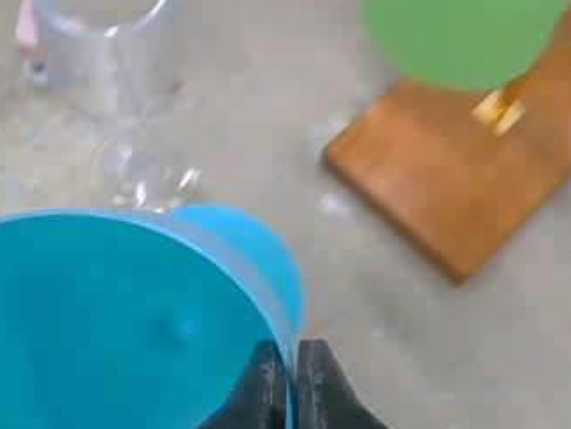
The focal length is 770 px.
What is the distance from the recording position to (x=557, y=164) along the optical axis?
19.34 inches

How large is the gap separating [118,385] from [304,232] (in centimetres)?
31.2

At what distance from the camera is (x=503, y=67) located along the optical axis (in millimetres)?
305

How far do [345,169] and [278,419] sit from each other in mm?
382

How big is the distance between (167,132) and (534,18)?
27.7cm

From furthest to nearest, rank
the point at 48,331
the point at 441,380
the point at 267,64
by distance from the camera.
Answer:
the point at 267,64 → the point at 441,380 → the point at 48,331

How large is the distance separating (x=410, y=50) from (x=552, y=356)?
24.1 cm

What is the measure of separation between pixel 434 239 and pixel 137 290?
0.320 m

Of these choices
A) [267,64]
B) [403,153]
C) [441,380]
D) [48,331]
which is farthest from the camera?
[267,64]

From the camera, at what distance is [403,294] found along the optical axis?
467 mm

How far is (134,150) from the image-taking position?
1.628 feet

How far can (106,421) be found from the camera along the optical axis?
0.173m

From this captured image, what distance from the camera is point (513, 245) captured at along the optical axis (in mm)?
486

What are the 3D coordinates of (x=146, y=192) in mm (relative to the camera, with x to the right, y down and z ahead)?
(-87, -13, 486)

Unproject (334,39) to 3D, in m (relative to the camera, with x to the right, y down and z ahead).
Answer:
(0.034, -0.121, 0.542)

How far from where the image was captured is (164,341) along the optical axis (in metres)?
0.175

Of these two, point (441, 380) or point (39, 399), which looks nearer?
point (39, 399)

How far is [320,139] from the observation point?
0.508 m

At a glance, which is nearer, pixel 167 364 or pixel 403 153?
pixel 167 364

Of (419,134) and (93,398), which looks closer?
(93,398)

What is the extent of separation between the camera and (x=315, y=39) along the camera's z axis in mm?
541

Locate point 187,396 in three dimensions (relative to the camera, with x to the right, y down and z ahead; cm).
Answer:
(-2.3, 4.3, 17.8)

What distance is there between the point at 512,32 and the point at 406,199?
19.5cm
